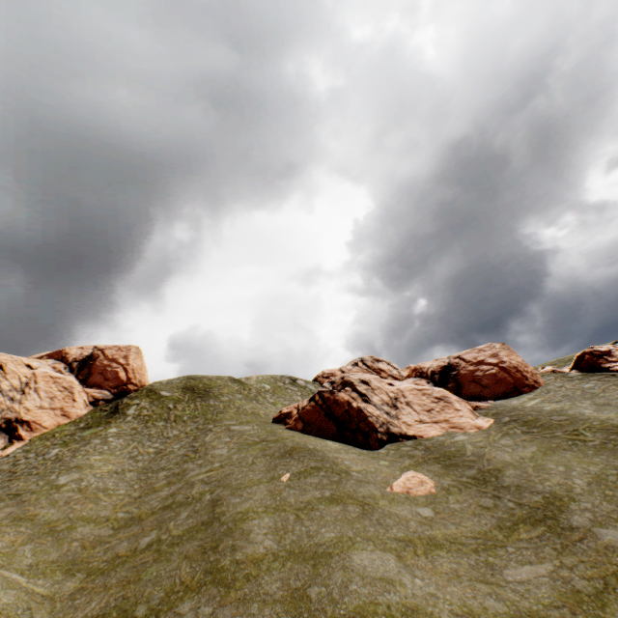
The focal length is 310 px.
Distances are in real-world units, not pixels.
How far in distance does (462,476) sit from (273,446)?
1274 centimetres

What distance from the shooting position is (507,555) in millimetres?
11422

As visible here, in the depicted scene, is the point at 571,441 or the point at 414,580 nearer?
the point at 414,580

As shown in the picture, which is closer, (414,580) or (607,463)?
(414,580)

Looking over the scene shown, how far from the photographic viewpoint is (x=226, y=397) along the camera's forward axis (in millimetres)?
39125

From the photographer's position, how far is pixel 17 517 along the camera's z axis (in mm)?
16734

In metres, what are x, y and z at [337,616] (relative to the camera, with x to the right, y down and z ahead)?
(0.83, 8.95, 8.99)

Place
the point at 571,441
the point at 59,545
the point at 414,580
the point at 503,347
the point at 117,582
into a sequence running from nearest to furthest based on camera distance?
1. the point at 414,580
2. the point at 117,582
3. the point at 59,545
4. the point at 571,441
5. the point at 503,347

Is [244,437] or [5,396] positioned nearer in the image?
[244,437]

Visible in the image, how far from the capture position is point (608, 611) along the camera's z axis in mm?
8883

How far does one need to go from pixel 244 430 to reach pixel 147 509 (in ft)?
38.3

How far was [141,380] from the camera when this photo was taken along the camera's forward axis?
44688 mm

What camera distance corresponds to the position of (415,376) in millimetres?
33094

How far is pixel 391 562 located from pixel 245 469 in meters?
11.6

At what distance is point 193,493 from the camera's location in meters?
18.0

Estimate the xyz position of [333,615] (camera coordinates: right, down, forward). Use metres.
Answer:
(0.72, 8.98, 9.05)

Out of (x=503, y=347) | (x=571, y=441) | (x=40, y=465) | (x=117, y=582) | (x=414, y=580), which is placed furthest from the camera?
(x=503, y=347)

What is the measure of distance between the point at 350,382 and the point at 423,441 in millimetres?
8894

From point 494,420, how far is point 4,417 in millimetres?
45953

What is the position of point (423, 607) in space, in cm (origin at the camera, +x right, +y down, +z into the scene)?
(341, 889, 920)

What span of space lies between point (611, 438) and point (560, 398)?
25.7ft

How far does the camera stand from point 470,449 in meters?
19.4

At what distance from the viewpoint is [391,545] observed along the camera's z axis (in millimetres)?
11984
